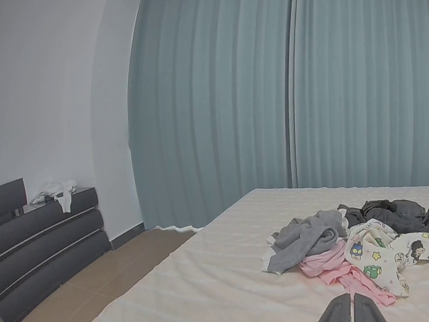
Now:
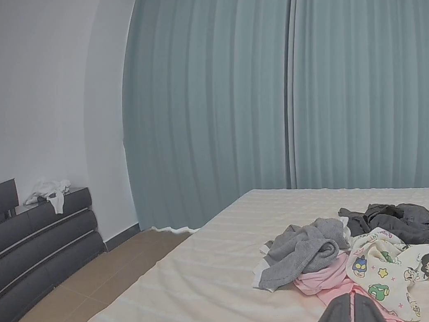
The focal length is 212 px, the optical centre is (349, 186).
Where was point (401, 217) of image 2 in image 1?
[394, 210]
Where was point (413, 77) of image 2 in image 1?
[408, 81]
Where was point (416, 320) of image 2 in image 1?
[405, 296]
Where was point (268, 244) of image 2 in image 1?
[274, 235]
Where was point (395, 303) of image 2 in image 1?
[386, 280]
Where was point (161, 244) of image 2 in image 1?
[166, 242]
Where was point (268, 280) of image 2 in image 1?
[276, 264]
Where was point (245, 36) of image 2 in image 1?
[247, 42]
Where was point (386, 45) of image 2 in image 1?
[382, 50]
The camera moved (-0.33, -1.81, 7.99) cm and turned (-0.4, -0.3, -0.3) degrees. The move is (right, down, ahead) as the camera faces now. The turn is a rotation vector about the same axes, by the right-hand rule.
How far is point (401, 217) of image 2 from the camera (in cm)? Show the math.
Same point in image 1: (394, 210)
Lens distortion: small
Without the rotation = (394, 210) rotated by (0.4, 0.3, 0.3) degrees = (395, 209)
Parallax in y = 209 − 217 = -8 px, too small to triangulate
Depth by eye ≈ 77.1 cm
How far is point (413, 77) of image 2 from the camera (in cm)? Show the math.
Same point in image 1: (408, 81)
Lens distortion: too large to triangulate
Depth by eye ≈ 155.7 cm
